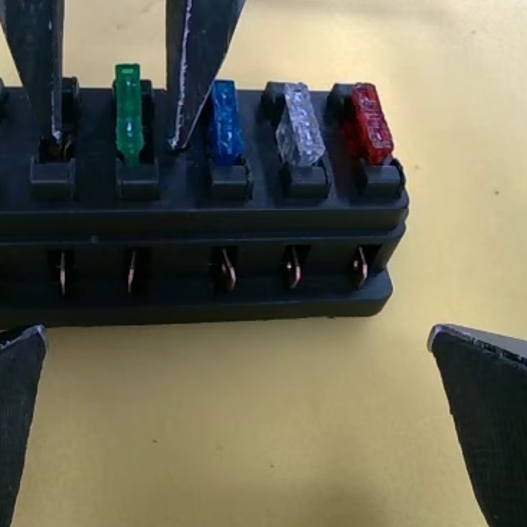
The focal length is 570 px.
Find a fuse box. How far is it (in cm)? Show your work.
Location: (164, 236)
Opposite edges: (156, 88), (164, 321)
Span in pixels = sqrt((164 - 156)**2 + (321 - 88)**2) = 233 px
Physical span ~ 4.9 cm
Depth = focal length * physical span / span in pixels = 570 * 4.9 / 233 = 12.0 cm
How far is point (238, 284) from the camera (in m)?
0.121
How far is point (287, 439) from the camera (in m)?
0.113
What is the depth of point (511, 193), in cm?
15.6
